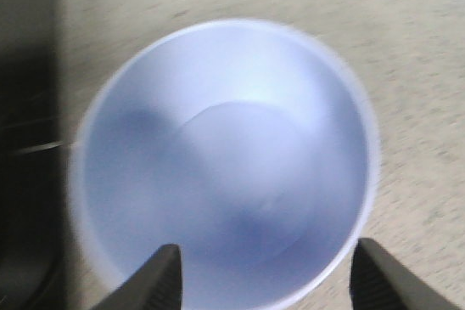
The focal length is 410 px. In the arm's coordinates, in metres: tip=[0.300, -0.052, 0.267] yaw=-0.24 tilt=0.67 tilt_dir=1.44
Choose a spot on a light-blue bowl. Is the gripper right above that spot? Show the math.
Light-blue bowl: at (227, 145)
Spot straight below the gripper: (288, 279)
Error right in the image ≈ -0.040 m
Error up in the image ≈ 0.087 m
Image right, in the arm's axes = (cos(yaw), sin(yaw)) = (cos(-0.24), sin(-0.24)) = (0.971, -0.238)
Image up, in the arm's axes = (-sin(yaw), cos(yaw)) = (0.238, 0.971)
Move = error right * image right + error up * image up = -0.040 * (0.971, -0.238) + 0.087 * (0.238, 0.971) = (-0.018, 0.094) m
New position = tip + move = (0.300, -0.052) + (-0.018, 0.094) = (0.282, 0.042) m
Distance to move = sqrt((-0.018)^2 + 0.094^2) = 0.096 m
Lined up (within 0.02 m)? 0.096 >= 0.02, so no
